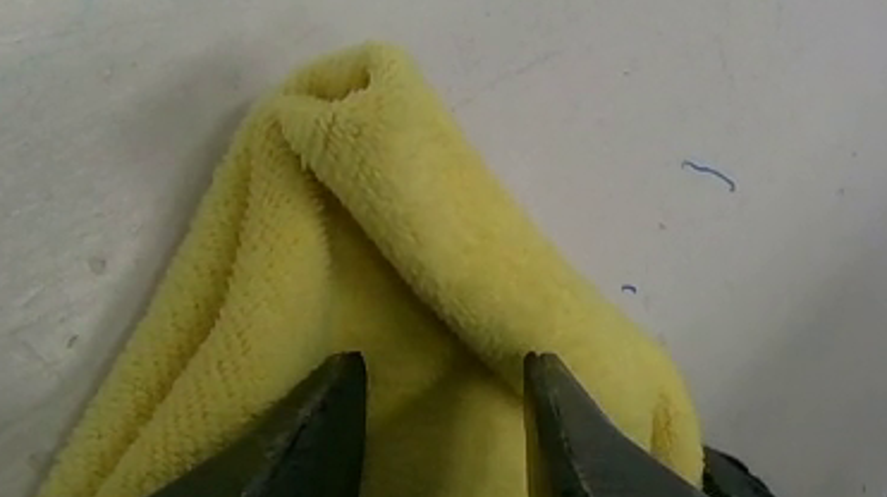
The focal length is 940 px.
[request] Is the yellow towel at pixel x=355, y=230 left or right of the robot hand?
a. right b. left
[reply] b
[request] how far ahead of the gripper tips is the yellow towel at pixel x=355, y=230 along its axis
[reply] 1.3 cm
